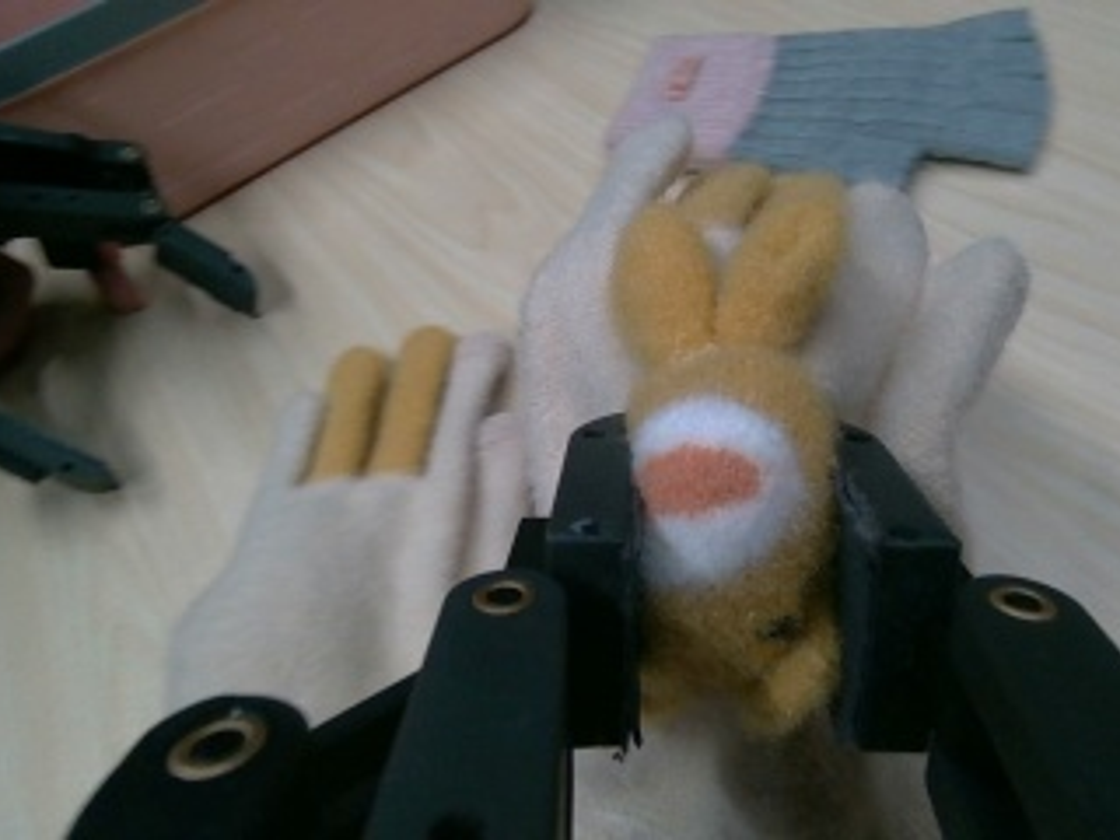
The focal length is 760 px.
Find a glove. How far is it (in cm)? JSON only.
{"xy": [390, 502], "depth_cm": 21.7}
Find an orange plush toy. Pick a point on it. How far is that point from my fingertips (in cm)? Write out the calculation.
Where the fingertips would meet: at (703, 464), depth ≈ 11.2 cm
Orange plush toy: at (733, 428), depth ≈ 8.6 cm
Forward = object depth - fingertip depth = 8.6 - 11.2 = -2.6 cm
Right of the fingertips ≈ 0.1 cm
Down from the fingertips ≈ -0.6 cm
Straight-line distance = √(forward² + right² + down²) = √((-2.6)² + 0.1² + (-0.6)²) = 2.7 cm
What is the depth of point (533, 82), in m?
0.358
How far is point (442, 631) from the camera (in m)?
0.064
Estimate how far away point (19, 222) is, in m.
0.256
